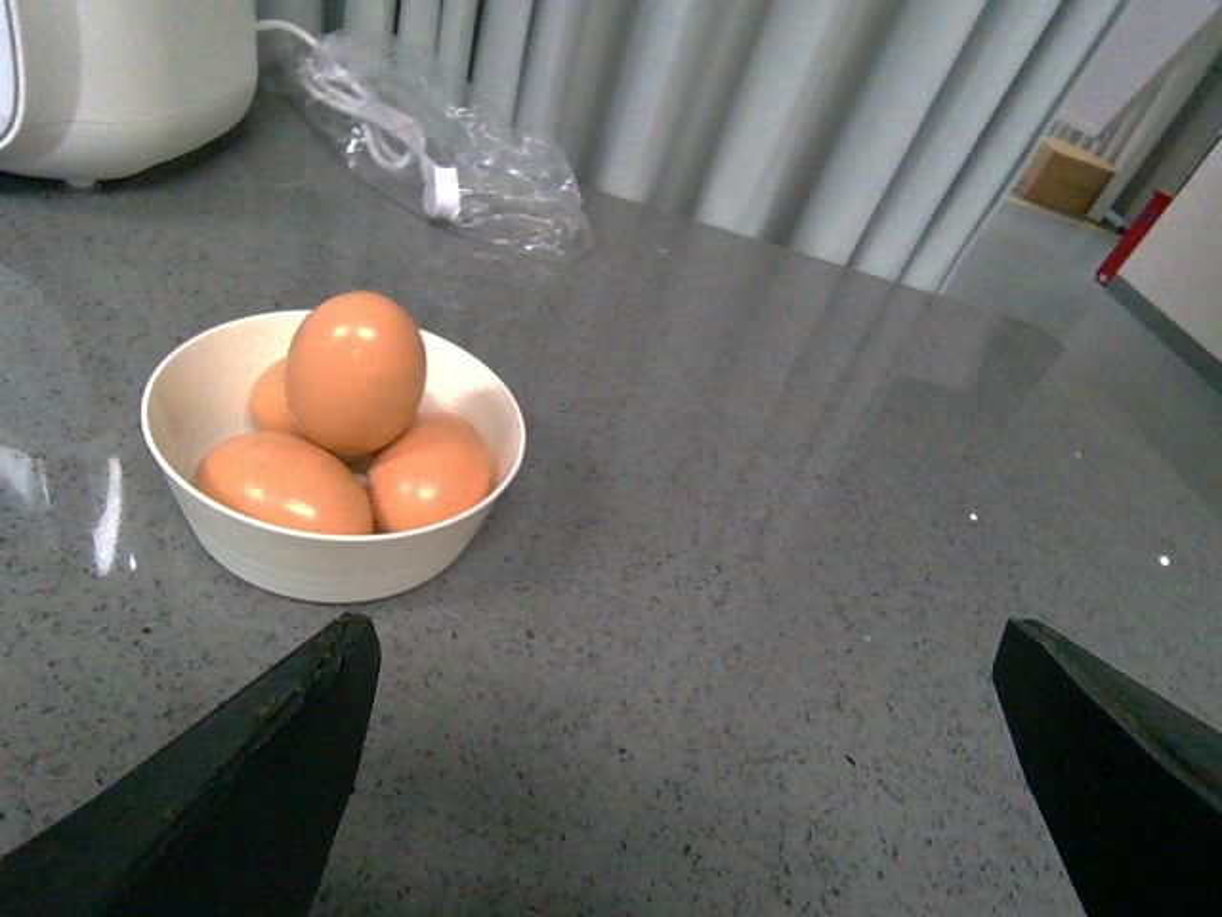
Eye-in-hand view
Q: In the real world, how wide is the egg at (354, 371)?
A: 41 millimeters.
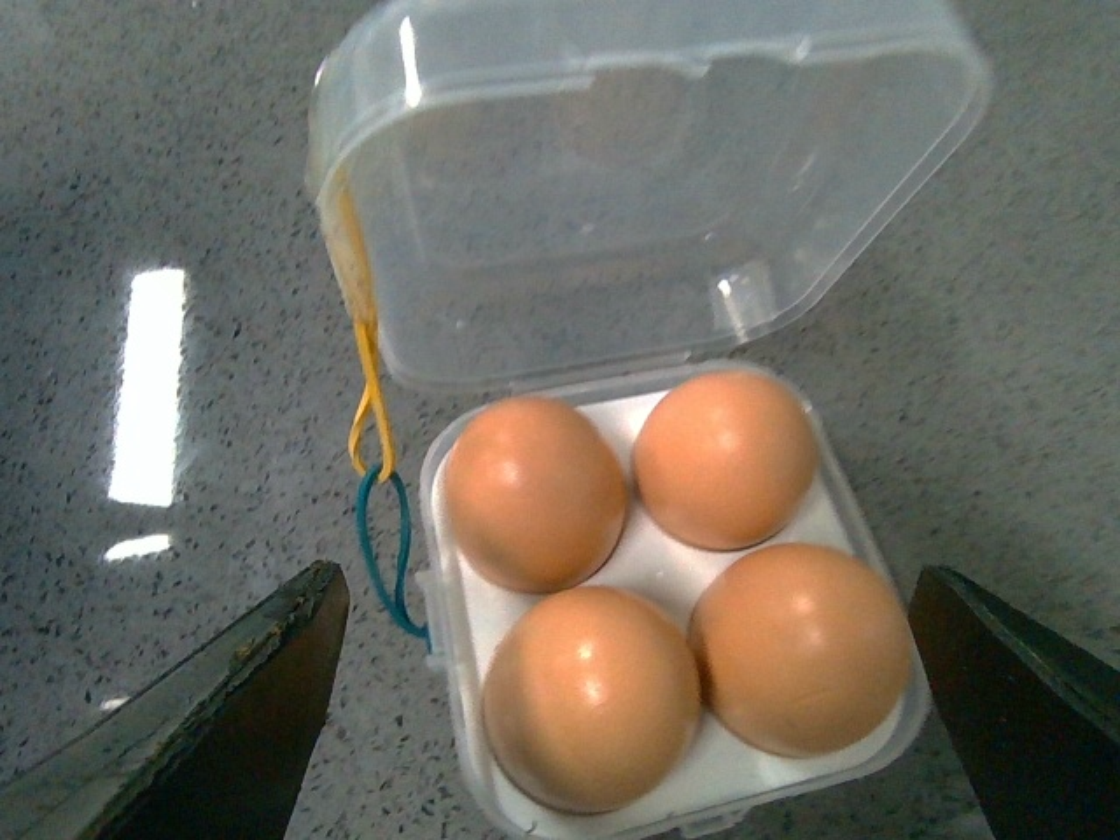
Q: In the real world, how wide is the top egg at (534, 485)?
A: 40 millimeters.
